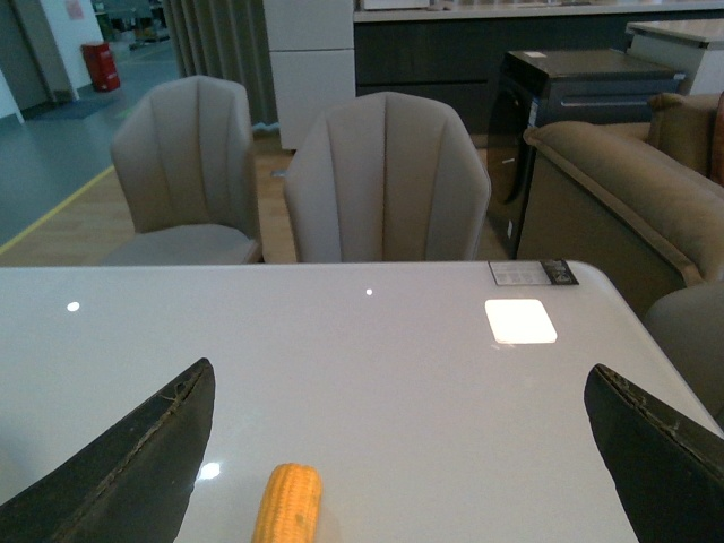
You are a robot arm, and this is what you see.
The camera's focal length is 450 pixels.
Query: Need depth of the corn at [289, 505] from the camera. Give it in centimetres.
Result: 36.5
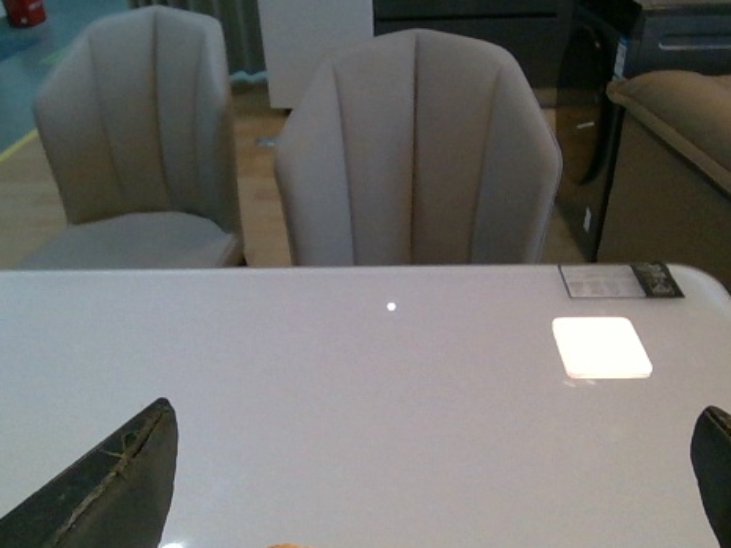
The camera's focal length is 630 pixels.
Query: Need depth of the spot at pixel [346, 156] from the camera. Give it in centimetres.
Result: 102.3
